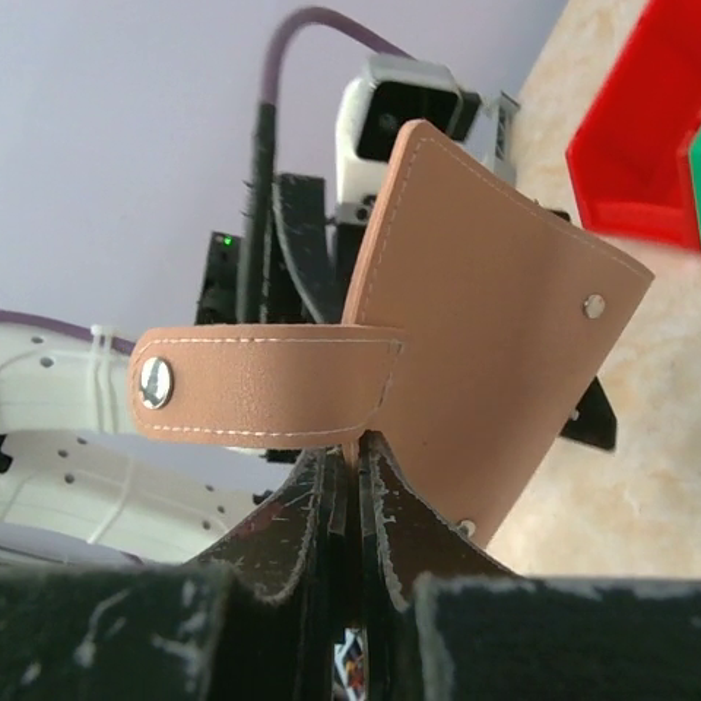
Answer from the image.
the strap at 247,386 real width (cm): 2.1
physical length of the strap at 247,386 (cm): 4.9
